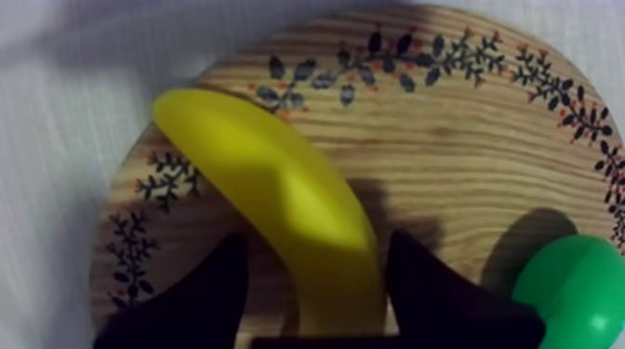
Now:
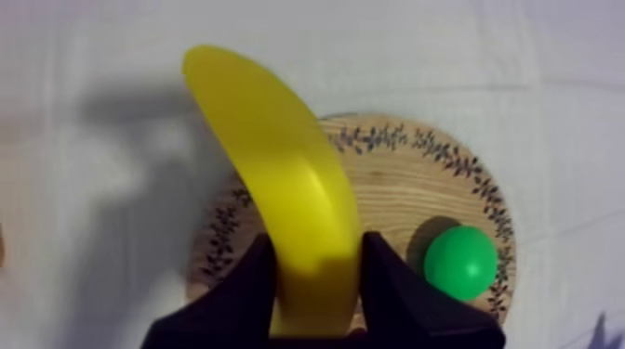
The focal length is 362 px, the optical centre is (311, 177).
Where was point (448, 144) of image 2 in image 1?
[571, 79]
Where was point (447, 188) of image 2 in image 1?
[559, 162]
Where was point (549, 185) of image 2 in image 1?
out of view
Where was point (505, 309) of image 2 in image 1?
hidden
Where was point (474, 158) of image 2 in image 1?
[604, 109]
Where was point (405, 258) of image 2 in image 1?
[477, 285]
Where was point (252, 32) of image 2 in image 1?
out of view
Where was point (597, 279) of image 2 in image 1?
out of view
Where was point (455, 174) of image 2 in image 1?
[575, 136]
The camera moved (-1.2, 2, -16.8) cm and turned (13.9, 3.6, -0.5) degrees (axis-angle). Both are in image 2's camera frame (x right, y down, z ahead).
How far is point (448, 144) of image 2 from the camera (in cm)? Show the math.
Same point in image 1: (571, 79)
Lens distortion: too large to triangulate
Estimated depth: about 31.9 cm
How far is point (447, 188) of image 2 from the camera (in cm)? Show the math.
Same point in image 1: (559, 162)
Lens distortion: too large to triangulate
Estimated depth: about 32.5 cm
